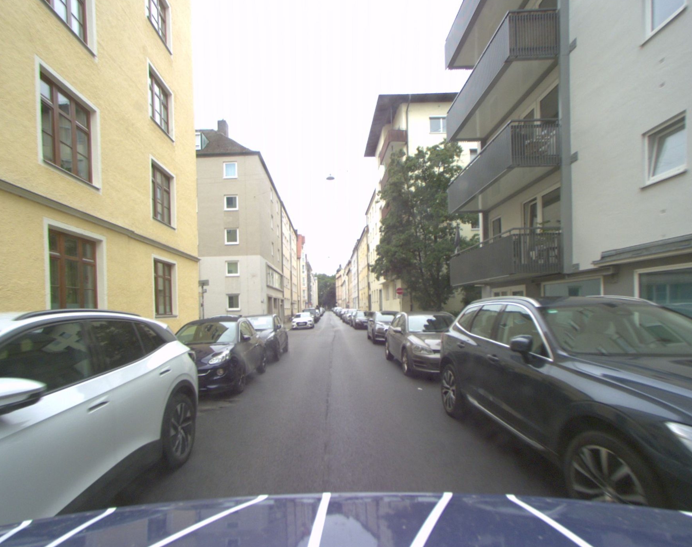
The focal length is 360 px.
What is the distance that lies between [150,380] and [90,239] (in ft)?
23.4

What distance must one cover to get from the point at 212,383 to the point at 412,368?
4.02 meters

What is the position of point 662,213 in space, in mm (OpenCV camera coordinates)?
(5760, -1049, 7055)

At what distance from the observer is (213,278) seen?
96.6ft

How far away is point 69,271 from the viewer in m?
8.62

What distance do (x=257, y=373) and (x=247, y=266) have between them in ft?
72.5

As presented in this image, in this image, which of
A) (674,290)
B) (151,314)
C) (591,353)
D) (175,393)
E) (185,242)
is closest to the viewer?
(175,393)

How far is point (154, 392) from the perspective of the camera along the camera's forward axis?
3.08 meters

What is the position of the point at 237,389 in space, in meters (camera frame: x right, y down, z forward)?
(-2.06, 2.19, 6.45)

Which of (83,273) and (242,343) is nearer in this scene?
(242,343)

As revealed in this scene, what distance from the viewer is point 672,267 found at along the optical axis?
6808 mm

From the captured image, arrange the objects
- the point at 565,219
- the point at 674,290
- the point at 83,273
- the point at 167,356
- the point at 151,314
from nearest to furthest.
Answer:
1. the point at 167,356
2. the point at 674,290
3. the point at 83,273
4. the point at 565,219
5. the point at 151,314

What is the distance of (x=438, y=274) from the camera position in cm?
3103

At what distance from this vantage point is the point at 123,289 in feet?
31.8

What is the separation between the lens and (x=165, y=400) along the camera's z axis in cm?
322

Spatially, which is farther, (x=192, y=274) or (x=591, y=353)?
(x=192, y=274)

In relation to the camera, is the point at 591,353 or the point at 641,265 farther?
the point at 641,265

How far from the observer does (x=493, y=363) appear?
3861 millimetres

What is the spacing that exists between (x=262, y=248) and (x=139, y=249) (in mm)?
19712

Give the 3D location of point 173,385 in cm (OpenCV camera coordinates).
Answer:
(-175, 113, 344)

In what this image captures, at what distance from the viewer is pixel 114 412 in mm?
2432

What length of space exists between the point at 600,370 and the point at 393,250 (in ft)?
72.5

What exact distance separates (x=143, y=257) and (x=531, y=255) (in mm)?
12245
